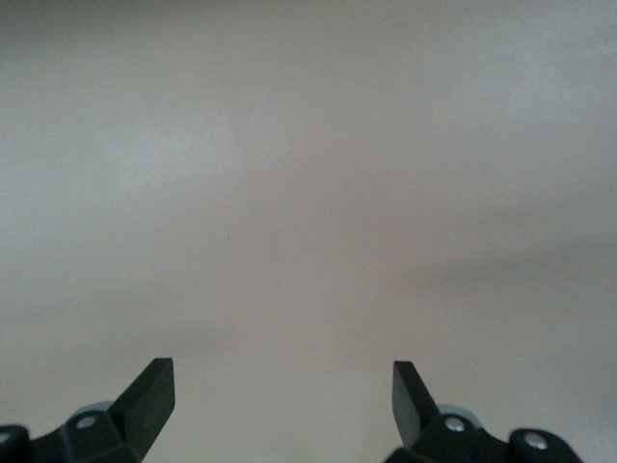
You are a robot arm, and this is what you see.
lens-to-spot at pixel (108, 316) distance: 0.60 m
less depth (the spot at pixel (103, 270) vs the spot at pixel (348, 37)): the spot at pixel (348, 37)
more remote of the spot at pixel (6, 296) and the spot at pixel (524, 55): the spot at pixel (6, 296)
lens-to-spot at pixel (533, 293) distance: 0.54 m
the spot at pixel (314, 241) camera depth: 0.55 m
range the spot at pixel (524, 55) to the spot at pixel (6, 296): 0.86 m
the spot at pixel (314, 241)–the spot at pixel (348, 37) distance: 0.28 m
